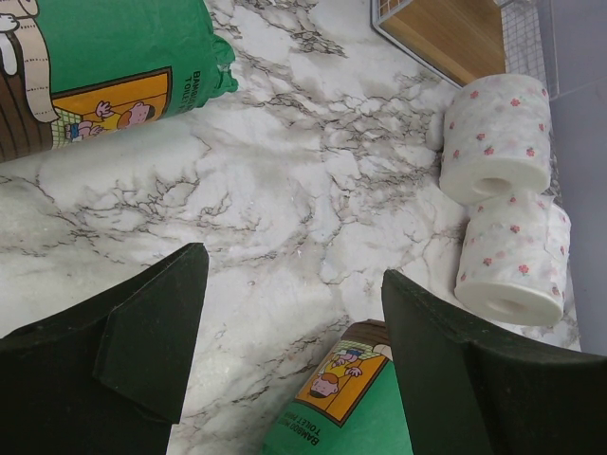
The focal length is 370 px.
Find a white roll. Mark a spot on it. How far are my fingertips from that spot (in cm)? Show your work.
Where the fingertips would meet: at (290, 279), depth ≈ 14.9 cm
White roll: at (496, 154), depth ≈ 37.6 cm
Forward = object depth − fingertip depth = 37.6 − 14.9 = 22.7 cm
Right of the fingertips ≈ 20.1 cm
Down from the fingertips ≈ -9.8 cm
Distance = √(forward² + right² + down²) = √(22.7² + 20.1² + (-9.8)²) = 31.9 cm
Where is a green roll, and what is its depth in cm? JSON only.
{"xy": [91, 68], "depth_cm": 15.3}
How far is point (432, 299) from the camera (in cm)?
11.2
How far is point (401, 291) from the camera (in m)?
0.12
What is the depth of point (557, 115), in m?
0.73
